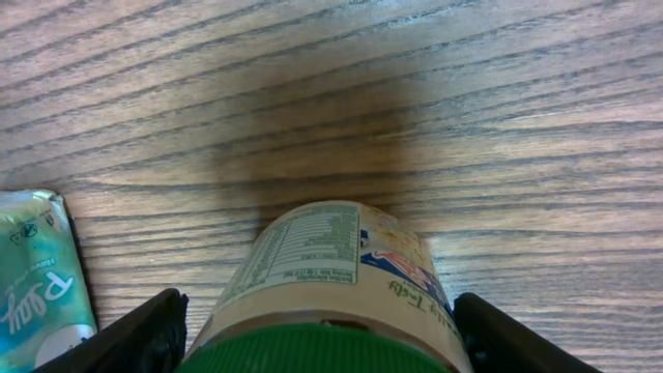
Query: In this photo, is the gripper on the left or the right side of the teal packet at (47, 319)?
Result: right
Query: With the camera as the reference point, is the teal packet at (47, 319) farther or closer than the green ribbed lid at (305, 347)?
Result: farther
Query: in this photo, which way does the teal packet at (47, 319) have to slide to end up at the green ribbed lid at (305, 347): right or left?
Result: right
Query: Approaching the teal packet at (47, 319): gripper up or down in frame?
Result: down
